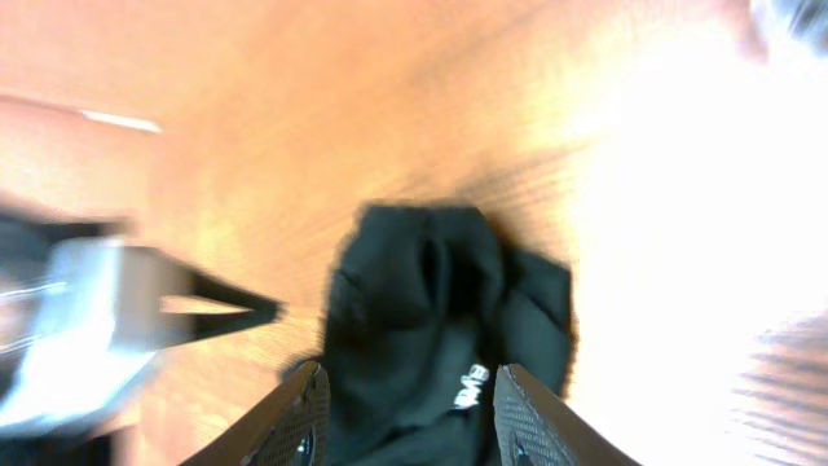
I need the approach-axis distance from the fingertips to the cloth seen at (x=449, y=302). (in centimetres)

The gripper's remaining advance to be level with the cloth seen at (x=449, y=302) is 13.7cm.

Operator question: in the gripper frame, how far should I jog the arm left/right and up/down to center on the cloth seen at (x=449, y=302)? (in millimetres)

The alignment correction needed for the cloth seen at (x=449, y=302) in the gripper's own frame is 22mm to the right and 70mm down.

